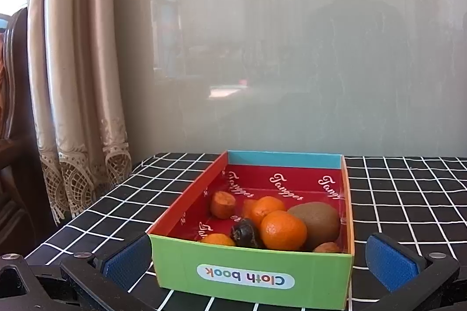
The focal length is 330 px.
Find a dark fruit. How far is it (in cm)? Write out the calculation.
Position in the image: (244, 232)
Endpoints: (231, 233), (258, 233)
Apparent span = 258 - 231 = 27 px
Actual span ≈ 2.5 cm
Distance = focal length × actual span / apparent span = 330 × 2.5 / 27 = 30.6 cm
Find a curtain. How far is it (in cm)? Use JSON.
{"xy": [80, 51], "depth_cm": 58.8}
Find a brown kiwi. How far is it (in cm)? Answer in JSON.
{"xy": [316, 219], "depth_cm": 31.1}
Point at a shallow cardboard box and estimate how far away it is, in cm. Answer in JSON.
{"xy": [255, 276], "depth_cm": 24.2}
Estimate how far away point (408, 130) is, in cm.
61.1
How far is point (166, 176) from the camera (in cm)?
54.4
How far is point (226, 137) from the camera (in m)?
0.69
